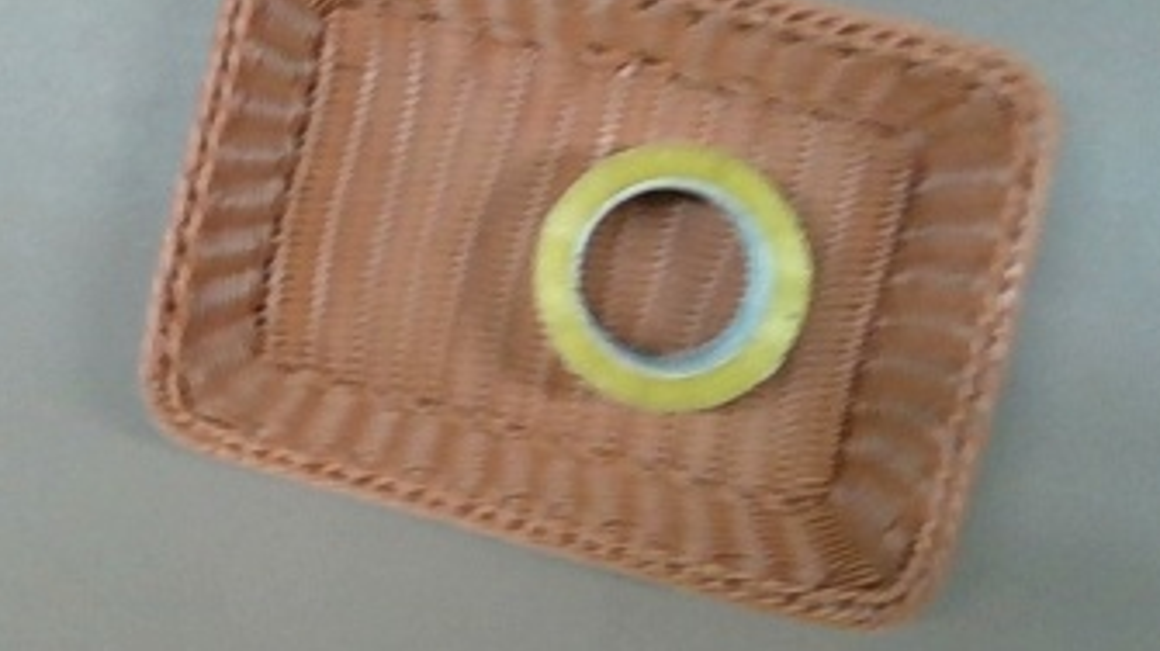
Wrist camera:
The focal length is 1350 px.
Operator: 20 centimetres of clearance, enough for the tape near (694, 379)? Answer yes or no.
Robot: Yes.
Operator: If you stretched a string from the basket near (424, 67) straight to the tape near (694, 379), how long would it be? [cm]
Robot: About 18.6 centimetres.
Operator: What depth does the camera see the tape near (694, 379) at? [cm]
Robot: About 58.1 centimetres.
